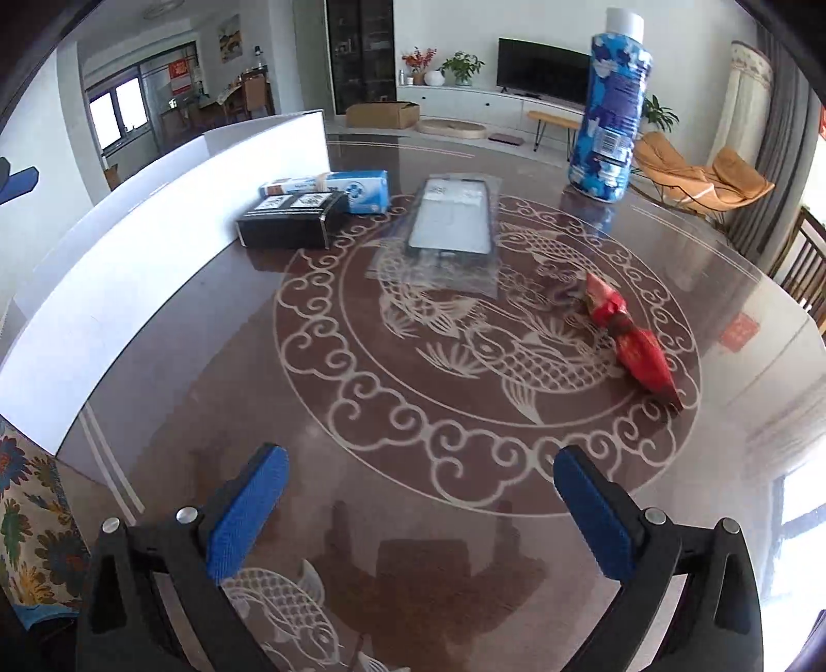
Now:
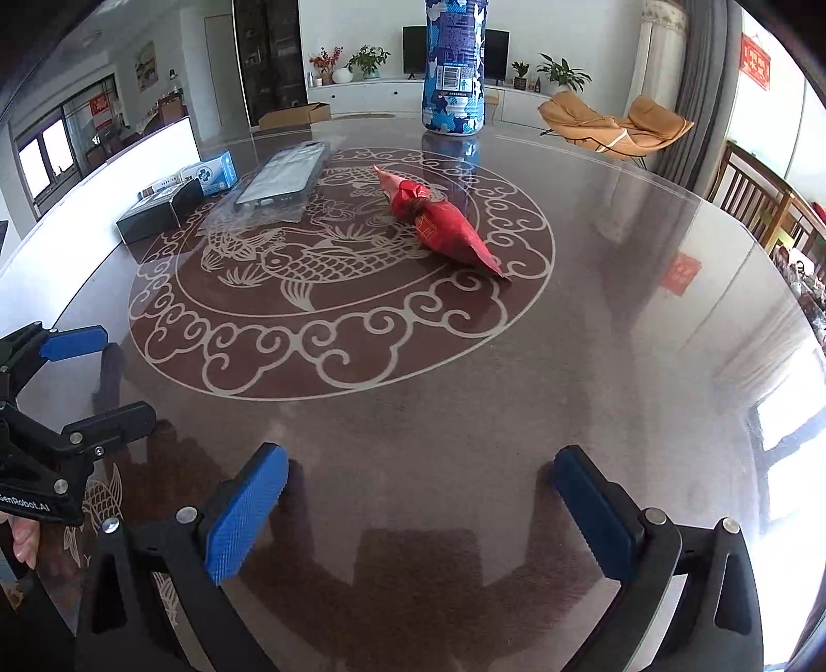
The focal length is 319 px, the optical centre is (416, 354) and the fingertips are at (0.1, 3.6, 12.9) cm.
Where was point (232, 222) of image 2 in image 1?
[406, 268]
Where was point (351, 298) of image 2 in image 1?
[573, 415]
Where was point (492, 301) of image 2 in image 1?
[667, 430]
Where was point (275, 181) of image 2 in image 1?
[451, 228]
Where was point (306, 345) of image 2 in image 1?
[542, 462]
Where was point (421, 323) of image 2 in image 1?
[626, 450]
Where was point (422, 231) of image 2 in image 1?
[626, 353]
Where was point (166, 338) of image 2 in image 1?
[362, 418]
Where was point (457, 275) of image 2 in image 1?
[645, 401]
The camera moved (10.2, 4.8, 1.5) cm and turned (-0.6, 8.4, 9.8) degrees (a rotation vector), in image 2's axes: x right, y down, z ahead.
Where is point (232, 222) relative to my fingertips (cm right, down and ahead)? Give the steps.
Match in image 1: (406, 268)
Lens distortion: too large to triangulate
Depth by eye: about 21.5 cm
Right of the camera: about -15.3 cm
Down from the camera: about -11.0 cm
From the fingertips = (right, down, depth) - fingertips = (-15.3, -11.0, 21.5) - (0.1, 3.6, 12.9) = (-15.4, -14.6, 8.6) cm
Between the fingers? no
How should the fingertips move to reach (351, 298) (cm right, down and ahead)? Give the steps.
Match in image 1: (573, 415)
Lens distortion: too large to triangulate
Depth by eye: about 15.9 cm
Right of the camera = (x - centre x) * depth / focal length = (351 - 416) * 15.9 / 319 = -3.2 cm
Down from the camera = (y - centre y) * depth / focal length = (298 - 354) * 15.9 / 319 = -2.8 cm
From the fingertips = (right, down, depth) - fingertips = (-3.2, -2.8, 15.9) - (0.1, 3.6, 12.9) = (-3.3, -6.4, 3.0) cm
Between the fingers? no
